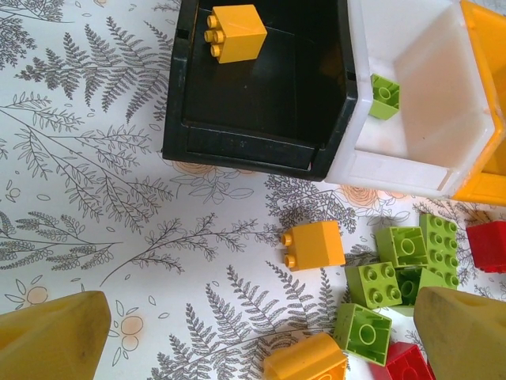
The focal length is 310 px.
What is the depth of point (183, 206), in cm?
22.6
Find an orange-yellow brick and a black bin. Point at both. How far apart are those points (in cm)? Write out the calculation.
Orange-yellow brick: at (236, 35), depth ≈ 24.9 cm
Black bin: at (271, 114), depth ≈ 27.1 cm
Difference in the image plane ≈ 6.6 cm
Depth difference = 27.1 - 24.9 = 2.2 cm
Total distance = √(difference in the image plane² + depth difference²) = √(6.6² + 2.2²) = 7.0 cm
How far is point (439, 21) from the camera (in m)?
0.285
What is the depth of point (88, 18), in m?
0.254
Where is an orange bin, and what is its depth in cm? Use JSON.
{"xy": [484, 186], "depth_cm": 26.5}
